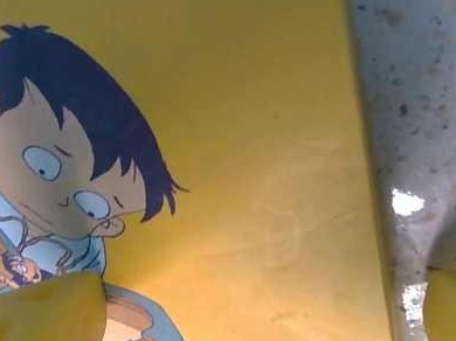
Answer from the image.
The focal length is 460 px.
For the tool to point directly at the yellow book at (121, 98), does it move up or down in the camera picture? Up.
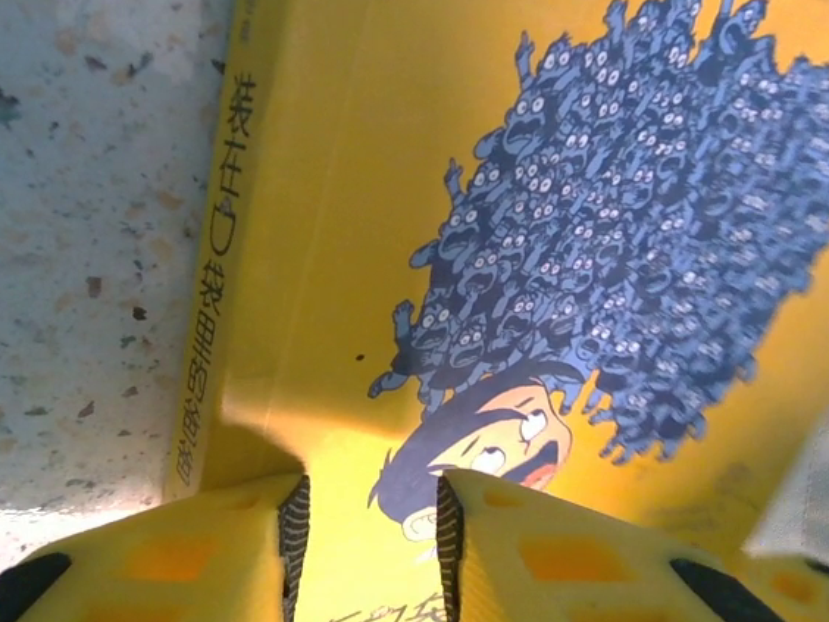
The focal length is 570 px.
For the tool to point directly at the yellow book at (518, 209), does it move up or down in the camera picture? Up.
